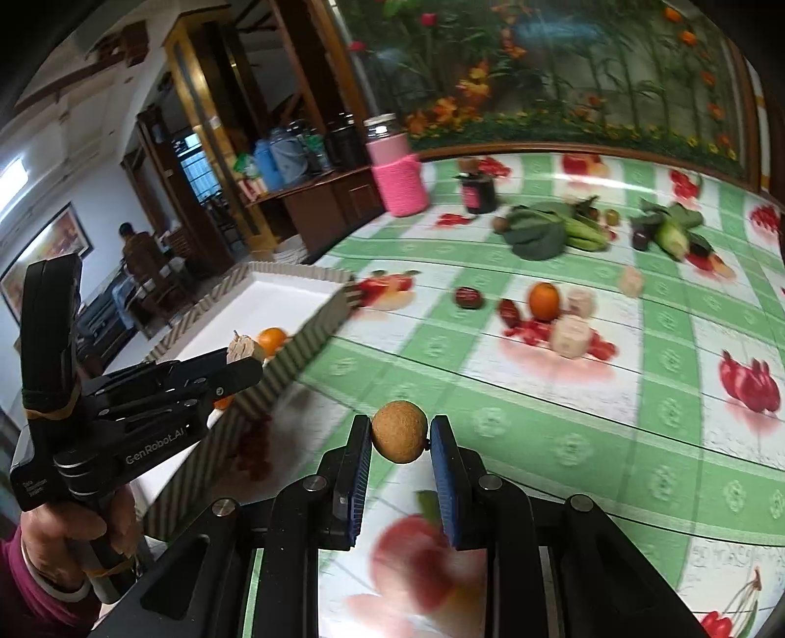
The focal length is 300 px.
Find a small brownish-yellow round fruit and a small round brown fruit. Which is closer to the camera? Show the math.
Small brownish-yellow round fruit: pixel (399, 426), depth: about 11.1 cm
Small round brown fruit: pixel (500, 225), depth: about 34.8 cm
Comparison: 11.1 < 34.8
Closer: small brownish-yellow round fruit
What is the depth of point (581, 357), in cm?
19.4
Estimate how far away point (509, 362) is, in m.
0.214
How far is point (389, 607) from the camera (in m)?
0.117
